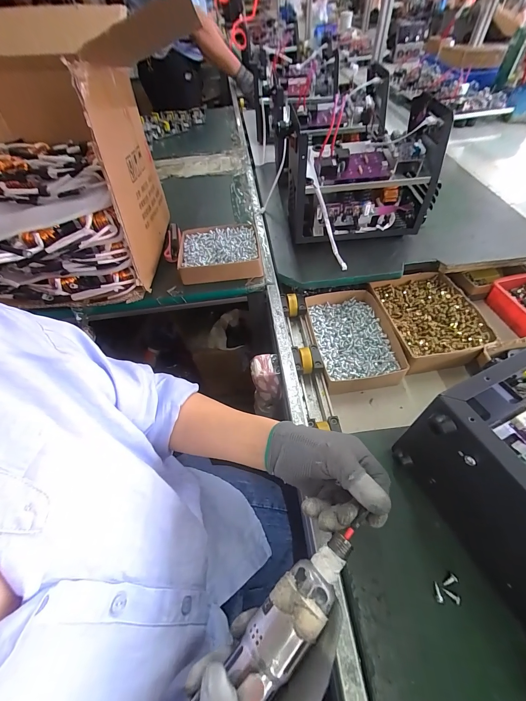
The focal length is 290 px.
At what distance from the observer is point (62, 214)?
0.51m

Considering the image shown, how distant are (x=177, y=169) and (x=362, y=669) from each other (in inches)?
46.27

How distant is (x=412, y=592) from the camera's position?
29.5 centimetres

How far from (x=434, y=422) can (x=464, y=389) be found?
39 mm

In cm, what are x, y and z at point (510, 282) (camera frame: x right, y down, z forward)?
(52.2, -14.4, 61.3)

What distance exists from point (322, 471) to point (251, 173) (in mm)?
936

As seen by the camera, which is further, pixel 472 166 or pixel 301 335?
pixel 472 166

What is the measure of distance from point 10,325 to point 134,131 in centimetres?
49.3

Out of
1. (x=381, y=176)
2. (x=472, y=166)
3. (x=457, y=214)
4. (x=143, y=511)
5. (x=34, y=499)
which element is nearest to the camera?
(x=34, y=499)

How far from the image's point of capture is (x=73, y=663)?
19.6 cm

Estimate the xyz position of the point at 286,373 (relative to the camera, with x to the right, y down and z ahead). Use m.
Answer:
(0.037, 0.036, 0.467)

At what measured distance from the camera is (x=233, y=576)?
38.2 centimetres

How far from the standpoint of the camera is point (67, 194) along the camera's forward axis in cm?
54.1

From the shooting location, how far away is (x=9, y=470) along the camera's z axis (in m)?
0.18

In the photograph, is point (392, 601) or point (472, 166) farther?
point (472, 166)

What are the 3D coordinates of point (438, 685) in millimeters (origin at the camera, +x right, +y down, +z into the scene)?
(154, 294, 255)

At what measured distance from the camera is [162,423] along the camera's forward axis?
0.36 m

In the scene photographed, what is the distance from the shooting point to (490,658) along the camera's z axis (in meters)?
0.26

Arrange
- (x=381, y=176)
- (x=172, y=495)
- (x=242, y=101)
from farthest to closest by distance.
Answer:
1. (x=242, y=101)
2. (x=381, y=176)
3. (x=172, y=495)

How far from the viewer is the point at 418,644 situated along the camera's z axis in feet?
0.89

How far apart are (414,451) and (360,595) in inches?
6.17

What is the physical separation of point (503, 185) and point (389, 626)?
191.5 centimetres

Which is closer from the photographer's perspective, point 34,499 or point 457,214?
point 34,499
